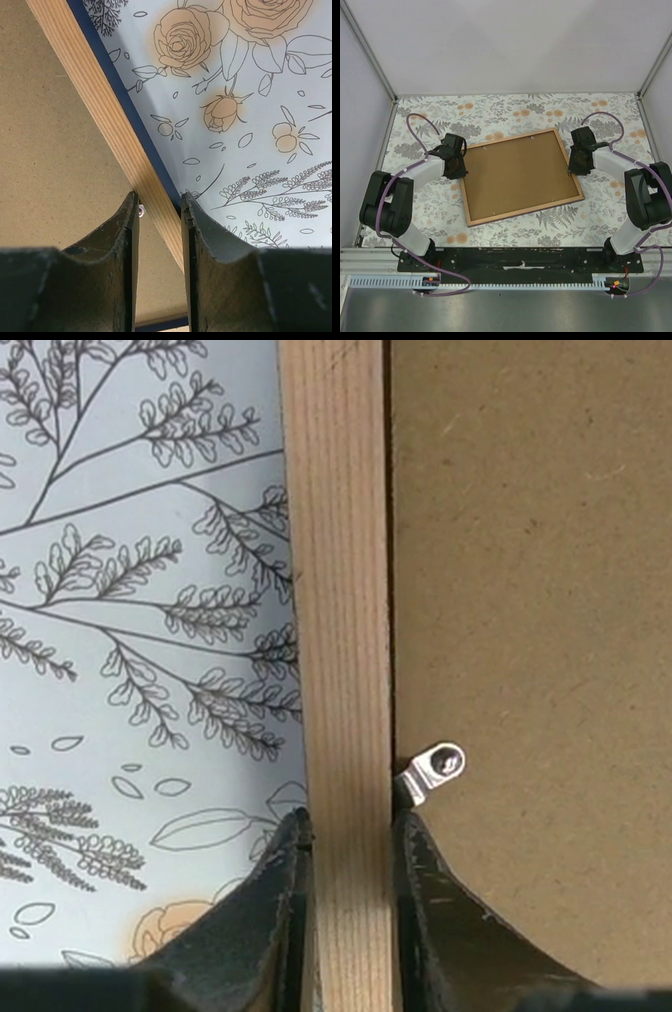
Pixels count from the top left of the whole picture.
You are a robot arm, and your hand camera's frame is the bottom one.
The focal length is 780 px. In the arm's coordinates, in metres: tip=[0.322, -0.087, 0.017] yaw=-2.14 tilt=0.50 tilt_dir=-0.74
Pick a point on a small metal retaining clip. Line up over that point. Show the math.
Small metal retaining clip: pixel (433, 769)
Going straight down, the gripper lands at: (356, 838)
Gap right in the picture ≈ 0.015 m
Gap up in the picture ≈ 0.012 m
Picture right, in the arm's axes = (cos(yaw), sin(yaw)) = (cos(-2.14), sin(-2.14)) = (-0.539, -0.842)
Picture up, in the arm's axes = (-sin(yaw), cos(yaw)) = (0.842, -0.539)
Move = gap right × picture right + gap up × picture up = 0.015 × (-0.539, -0.842) + 0.012 × (0.842, -0.539) = (0.002, -0.019) m
Goal = tip + move = (0.322, -0.087) + (0.002, -0.019) = (0.324, -0.106) m
Distance to move = √(0.002² + (-0.019)²) = 0.019 m
Lined up to begin with (within 0.02 m)? 0.019 < 0.02, so yes
